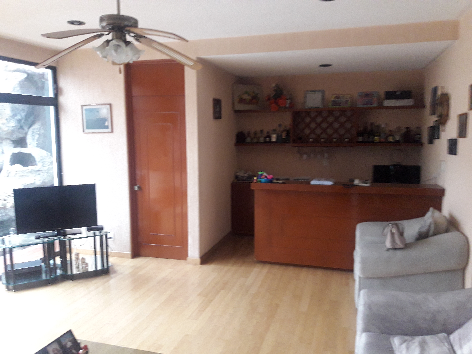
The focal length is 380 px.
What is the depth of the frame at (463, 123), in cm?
346.2
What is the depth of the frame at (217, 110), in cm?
521.2
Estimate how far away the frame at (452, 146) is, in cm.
377.1
